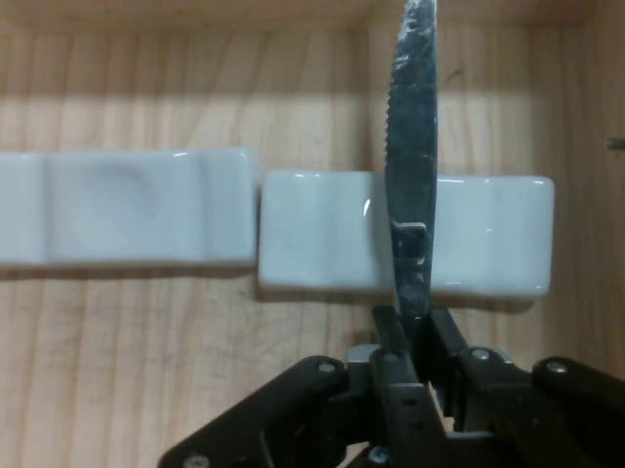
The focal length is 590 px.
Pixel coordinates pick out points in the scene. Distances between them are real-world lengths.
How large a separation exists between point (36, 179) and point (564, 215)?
0.676ft

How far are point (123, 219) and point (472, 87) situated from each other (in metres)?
0.151

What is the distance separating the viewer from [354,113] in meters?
0.248

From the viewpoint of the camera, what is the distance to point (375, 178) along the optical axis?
8.66 inches

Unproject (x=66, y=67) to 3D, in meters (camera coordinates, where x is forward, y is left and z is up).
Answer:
(0.260, 0.107, 0.072)

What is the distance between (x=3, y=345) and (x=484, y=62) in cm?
22.8

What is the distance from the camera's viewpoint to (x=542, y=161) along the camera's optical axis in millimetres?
239

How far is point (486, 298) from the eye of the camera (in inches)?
9.03

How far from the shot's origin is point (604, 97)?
0.227m

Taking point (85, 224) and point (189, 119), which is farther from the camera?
point (189, 119)

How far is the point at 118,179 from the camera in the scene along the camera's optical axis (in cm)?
22.8

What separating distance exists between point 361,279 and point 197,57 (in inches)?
4.78

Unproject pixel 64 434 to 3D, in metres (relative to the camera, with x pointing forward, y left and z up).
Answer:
(0.230, 0.096, -0.078)

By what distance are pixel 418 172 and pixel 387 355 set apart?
0.213ft

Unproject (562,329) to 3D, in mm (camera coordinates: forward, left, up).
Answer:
(226, -94, -36)

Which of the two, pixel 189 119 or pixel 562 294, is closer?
pixel 562 294

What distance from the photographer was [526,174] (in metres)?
0.238

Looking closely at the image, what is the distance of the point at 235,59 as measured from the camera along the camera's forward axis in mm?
255

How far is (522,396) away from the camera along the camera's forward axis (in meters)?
0.114

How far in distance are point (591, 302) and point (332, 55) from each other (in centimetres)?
14.4
